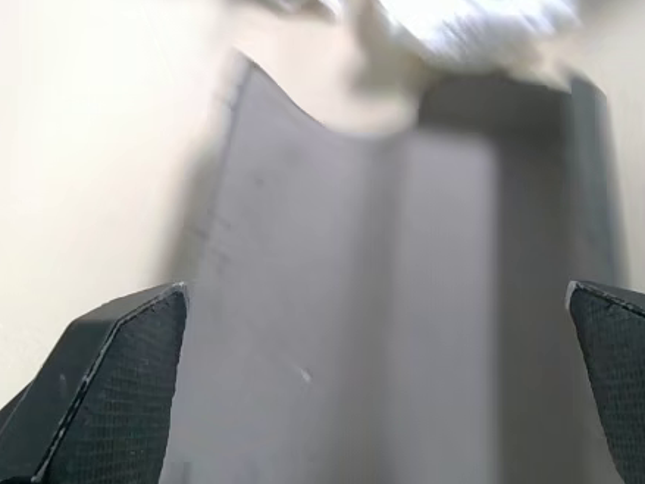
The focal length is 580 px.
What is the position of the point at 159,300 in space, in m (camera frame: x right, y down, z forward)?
(-0.026, 0.010, 0.094)

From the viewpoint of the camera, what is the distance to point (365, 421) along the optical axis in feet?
0.500

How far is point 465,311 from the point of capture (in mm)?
162

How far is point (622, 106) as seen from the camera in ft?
0.604

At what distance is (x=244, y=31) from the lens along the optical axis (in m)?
0.232

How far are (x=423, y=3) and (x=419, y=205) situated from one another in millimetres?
69

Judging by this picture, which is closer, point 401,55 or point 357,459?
point 357,459

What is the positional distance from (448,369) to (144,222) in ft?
0.356

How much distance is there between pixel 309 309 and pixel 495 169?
2.87 inches

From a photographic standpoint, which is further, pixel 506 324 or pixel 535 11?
pixel 535 11

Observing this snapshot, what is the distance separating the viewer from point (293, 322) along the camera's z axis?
0.552 ft

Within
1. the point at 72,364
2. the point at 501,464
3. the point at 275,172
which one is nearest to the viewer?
the point at 72,364

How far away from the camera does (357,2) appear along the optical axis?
0.748 ft

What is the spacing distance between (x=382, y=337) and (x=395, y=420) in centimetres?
2.3

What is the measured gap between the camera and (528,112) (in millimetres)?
189

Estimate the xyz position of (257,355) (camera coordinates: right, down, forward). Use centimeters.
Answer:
(-1.8, 3.2, 16.5)

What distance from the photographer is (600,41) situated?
0.650ft

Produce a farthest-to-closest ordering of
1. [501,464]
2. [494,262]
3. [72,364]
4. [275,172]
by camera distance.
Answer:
[275,172] → [494,262] → [501,464] → [72,364]

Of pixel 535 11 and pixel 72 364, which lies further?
pixel 535 11

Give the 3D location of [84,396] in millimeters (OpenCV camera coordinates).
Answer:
(-27, 17, 64)

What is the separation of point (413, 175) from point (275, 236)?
0.048m

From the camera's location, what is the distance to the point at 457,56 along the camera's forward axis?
0.206 m

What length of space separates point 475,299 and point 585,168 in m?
0.054
